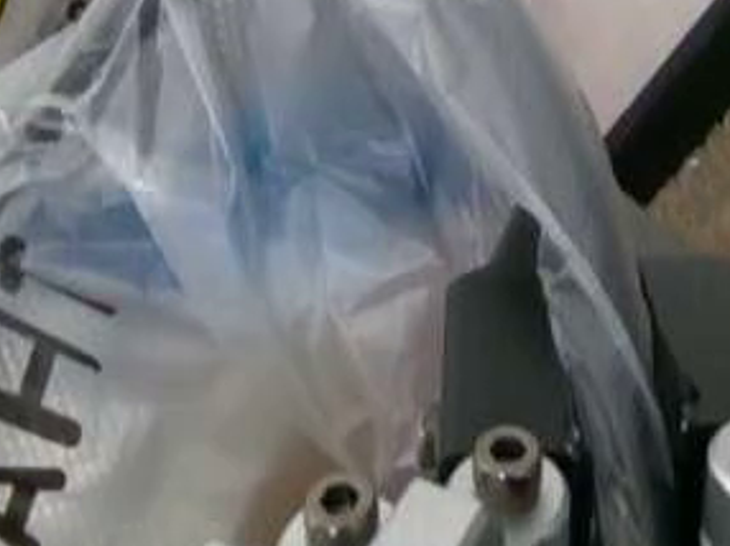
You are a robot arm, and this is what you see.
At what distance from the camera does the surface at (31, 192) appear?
20.2 cm
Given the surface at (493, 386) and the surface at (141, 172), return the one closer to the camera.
The surface at (493, 386)
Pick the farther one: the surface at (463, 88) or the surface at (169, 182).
The surface at (169, 182)
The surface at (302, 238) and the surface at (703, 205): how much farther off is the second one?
27.2 cm
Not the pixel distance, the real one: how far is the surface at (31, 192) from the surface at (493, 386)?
13.9 cm
